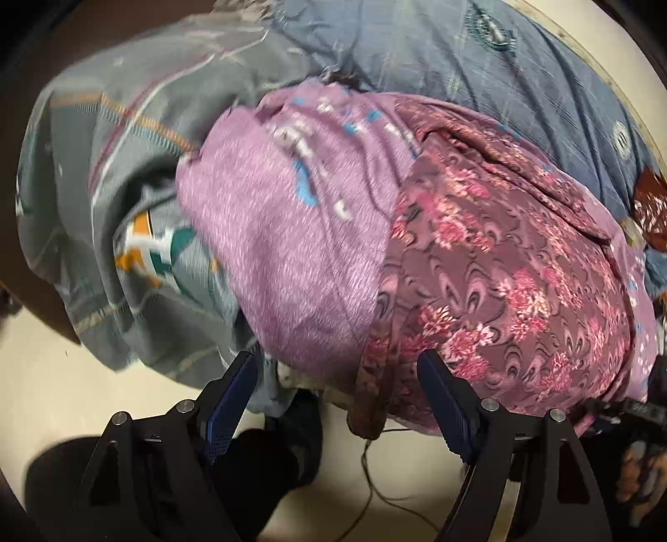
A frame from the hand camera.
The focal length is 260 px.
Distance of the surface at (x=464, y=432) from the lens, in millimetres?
63 millimetres, roughly.
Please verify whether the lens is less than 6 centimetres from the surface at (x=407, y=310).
no
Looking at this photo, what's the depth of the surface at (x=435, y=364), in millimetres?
94 millimetres from the camera.
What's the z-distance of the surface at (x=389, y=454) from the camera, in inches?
It's roughly 19.0 inches from the lens.
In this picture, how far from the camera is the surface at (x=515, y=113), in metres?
It's about 0.318 metres away.
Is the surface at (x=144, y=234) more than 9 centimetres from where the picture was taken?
yes
